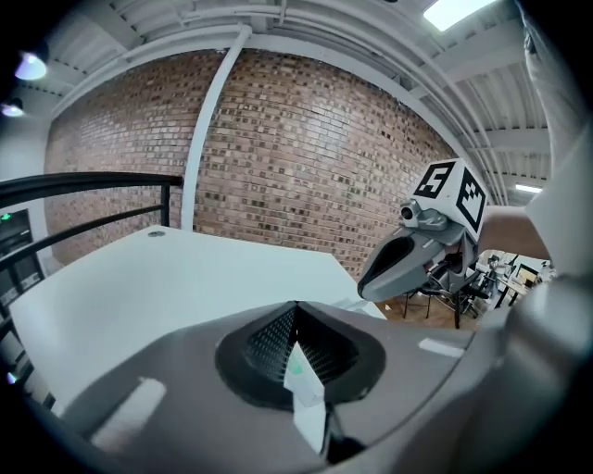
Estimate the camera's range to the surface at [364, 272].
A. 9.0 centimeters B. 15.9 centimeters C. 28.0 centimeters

B.

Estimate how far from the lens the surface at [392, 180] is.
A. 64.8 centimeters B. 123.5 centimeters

B.

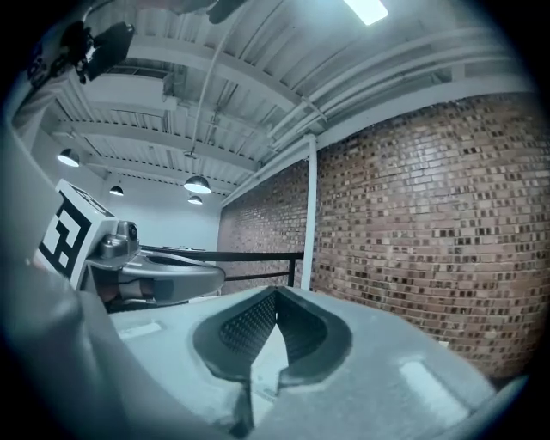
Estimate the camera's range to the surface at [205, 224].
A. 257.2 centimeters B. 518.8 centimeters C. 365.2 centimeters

B.

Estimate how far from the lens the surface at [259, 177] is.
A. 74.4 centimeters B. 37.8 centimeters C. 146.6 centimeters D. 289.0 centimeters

D.

